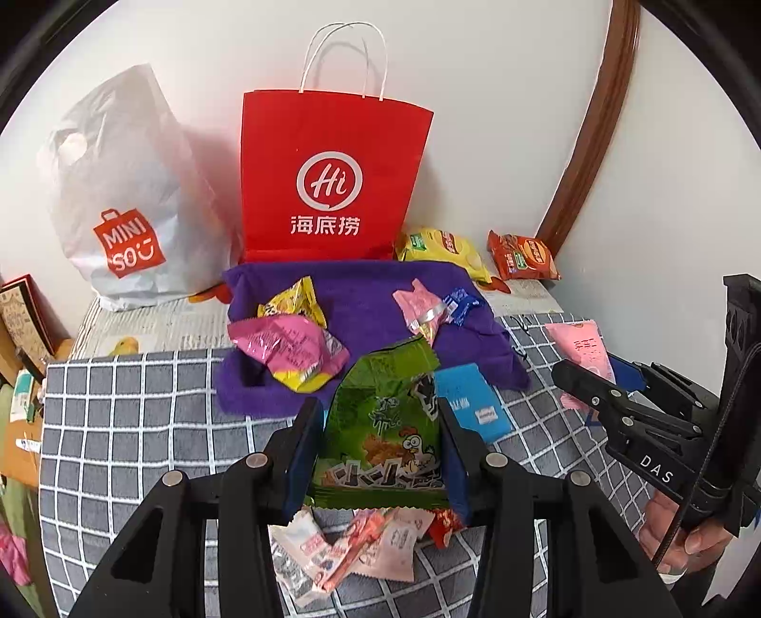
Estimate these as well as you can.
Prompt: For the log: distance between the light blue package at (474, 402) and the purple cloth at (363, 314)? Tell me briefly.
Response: roughly 7.7 in

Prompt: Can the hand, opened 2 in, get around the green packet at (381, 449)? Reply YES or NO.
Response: YES

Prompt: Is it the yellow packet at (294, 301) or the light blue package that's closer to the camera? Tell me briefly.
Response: The light blue package is closest.

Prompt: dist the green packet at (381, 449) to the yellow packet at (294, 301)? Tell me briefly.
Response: I get 10.0 in.

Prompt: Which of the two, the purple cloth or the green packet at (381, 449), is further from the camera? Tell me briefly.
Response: The more distant is the purple cloth.

